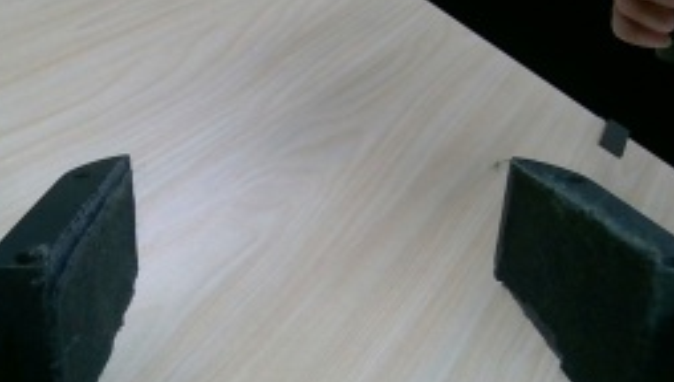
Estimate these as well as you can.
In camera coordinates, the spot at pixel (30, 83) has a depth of 32.6 centimeters.
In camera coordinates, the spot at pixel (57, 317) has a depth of 6.5 centimeters.
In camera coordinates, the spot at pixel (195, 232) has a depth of 30.9 centimeters.
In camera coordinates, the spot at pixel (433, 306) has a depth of 34.2 centimeters.
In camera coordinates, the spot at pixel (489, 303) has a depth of 35.8 centimeters.
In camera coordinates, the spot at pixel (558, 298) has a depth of 9.0 centimeters.
